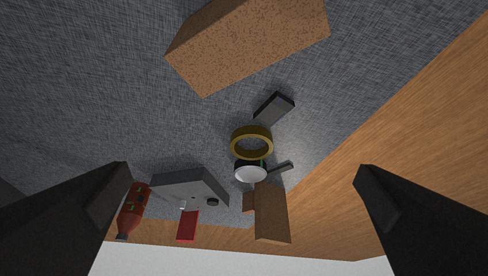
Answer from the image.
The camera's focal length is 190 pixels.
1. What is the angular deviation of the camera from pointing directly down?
around 50°
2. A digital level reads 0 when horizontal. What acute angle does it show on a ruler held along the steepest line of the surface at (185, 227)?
around 90°
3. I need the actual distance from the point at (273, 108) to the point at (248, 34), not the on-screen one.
around 0.180 m
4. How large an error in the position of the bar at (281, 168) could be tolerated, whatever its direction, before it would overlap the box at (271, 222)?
around 0.013 m
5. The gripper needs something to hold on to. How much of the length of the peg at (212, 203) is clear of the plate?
around 0.011 m
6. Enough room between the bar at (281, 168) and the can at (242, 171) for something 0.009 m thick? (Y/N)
Y
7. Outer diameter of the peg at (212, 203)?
around 0.036 m
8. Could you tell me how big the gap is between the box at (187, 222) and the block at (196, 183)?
around 0.030 m
